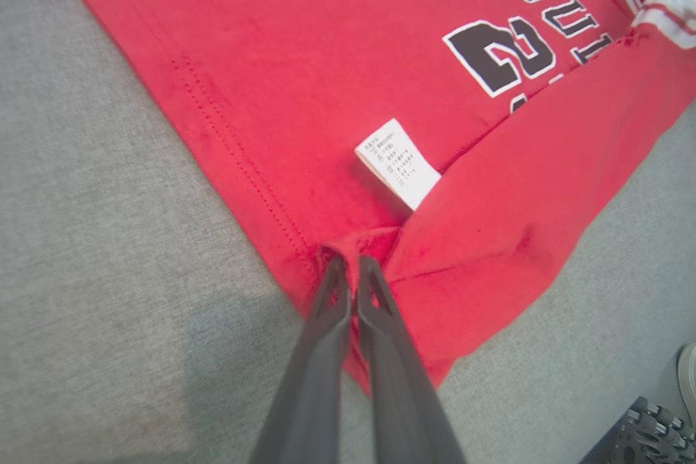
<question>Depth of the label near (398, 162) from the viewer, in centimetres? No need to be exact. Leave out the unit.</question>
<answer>13</answer>
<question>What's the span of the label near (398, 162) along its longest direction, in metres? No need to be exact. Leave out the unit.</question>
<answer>0.03</answer>
